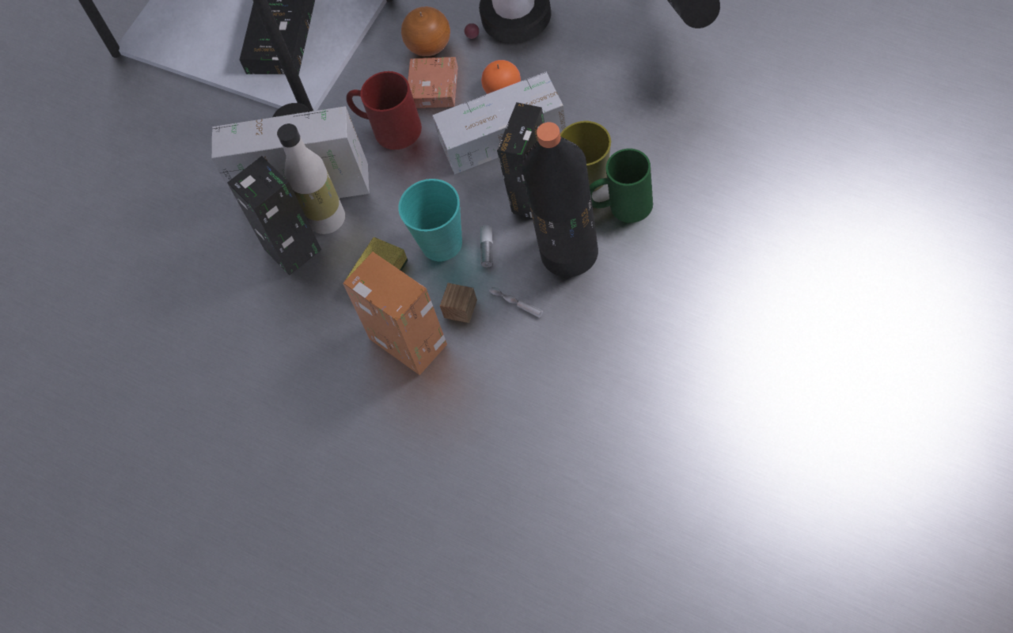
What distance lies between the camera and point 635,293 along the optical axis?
6.683ft

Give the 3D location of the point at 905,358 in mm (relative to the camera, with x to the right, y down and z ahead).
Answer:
(560, 59, 1932)

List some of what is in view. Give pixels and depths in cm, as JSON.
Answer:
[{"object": "box", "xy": [396, 312], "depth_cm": 187.5}]

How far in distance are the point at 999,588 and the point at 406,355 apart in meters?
0.857

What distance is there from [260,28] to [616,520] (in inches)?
40.84

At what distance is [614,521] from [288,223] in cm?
64.9

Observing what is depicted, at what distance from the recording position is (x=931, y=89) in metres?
2.137

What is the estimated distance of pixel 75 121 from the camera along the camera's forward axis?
7.651 ft

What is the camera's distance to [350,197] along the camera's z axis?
7.167ft

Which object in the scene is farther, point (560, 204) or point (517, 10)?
point (517, 10)

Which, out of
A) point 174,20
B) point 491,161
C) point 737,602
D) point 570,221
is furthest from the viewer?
point 174,20

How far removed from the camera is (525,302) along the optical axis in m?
2.043

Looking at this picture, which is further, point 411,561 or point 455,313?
point 455,313

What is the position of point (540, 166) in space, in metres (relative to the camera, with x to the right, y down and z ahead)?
(0.045, -0.201, 1.846)

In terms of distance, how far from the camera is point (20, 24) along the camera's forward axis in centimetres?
245.4

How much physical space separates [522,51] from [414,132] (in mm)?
239

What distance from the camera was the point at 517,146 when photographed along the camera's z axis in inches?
77.88

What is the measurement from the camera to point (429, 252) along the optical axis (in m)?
2.079
